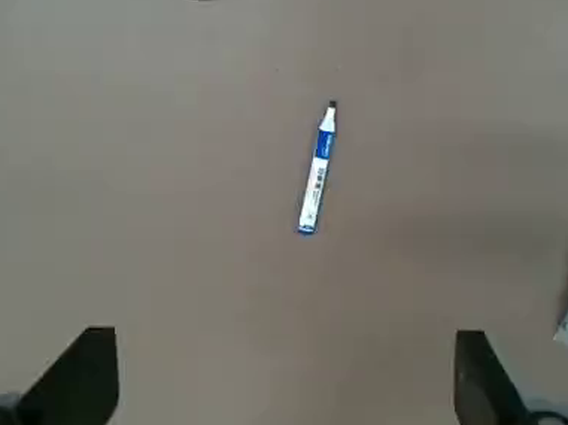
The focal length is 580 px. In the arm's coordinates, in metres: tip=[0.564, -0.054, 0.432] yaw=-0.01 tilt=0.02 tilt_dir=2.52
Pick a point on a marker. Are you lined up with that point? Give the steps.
Marker: pixel (325, 131)
Going straight down, the gripper lands at: (326, 153)
Error right in the image ≈ 0.000 m
Error up in the image ≈ 0.022 m
Image right, in the arm's axes = (cos(yaw), sin(yaw)) = (cos(-0.01), sin(-0.01)) = (1.000, -0.010)
Image up, in the arm's axes = (-sin(yaw), cos(yaw)) = (0.010, 1.000)
Move = error right × image right + error up × image up = 0.000 × (1.000, -0.010) + 0.022 × (0.010, 1.000) = (0.000, 0.022) m
Target = tip + move = (0.564, -0.054) + (0.000, 0.022) = (0.564, -0.032) m
Length of the move = √(0.000² + 0.022²) = 0.022 m
Lined up (within 0.02 m)? 0.022 ≥ 0.02, so no
